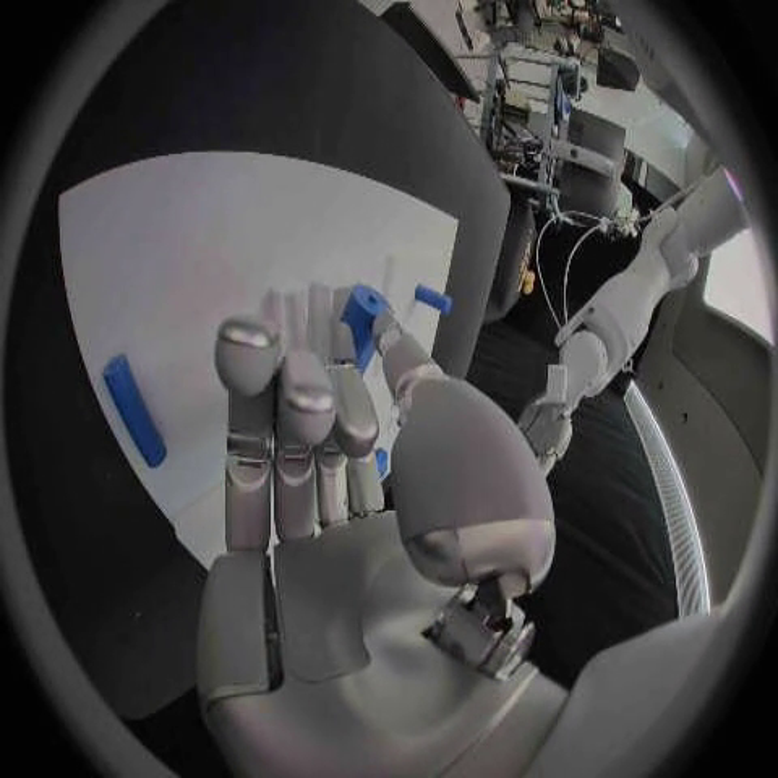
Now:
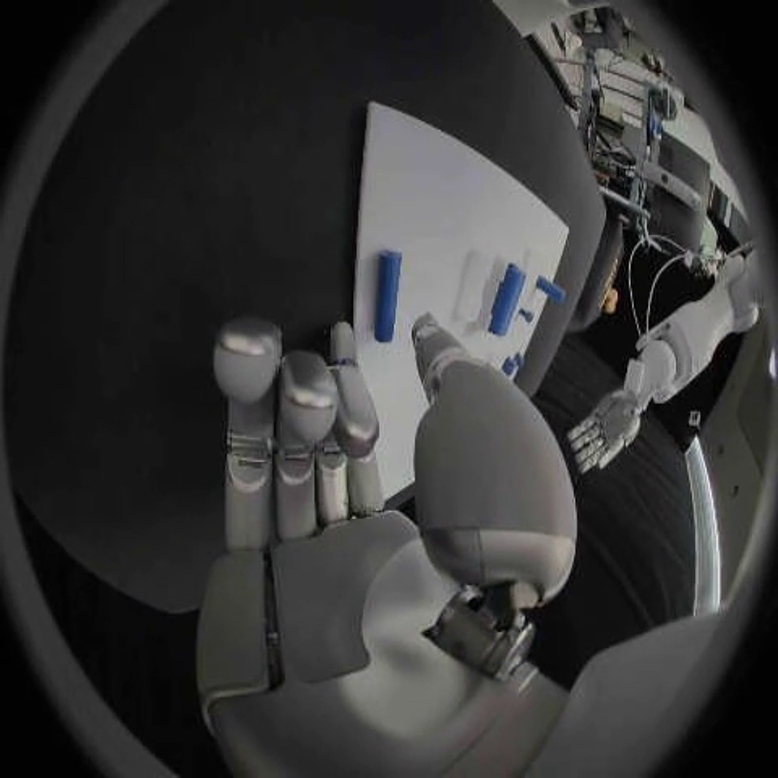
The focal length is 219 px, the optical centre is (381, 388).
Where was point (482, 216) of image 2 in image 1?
[273, 247]
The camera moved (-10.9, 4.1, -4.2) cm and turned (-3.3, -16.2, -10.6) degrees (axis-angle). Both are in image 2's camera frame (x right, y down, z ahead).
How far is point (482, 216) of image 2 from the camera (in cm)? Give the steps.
Match in image 1: (273, 247)
Lens distortion: too large to triangulate
Depth ≈ 16.2 cm
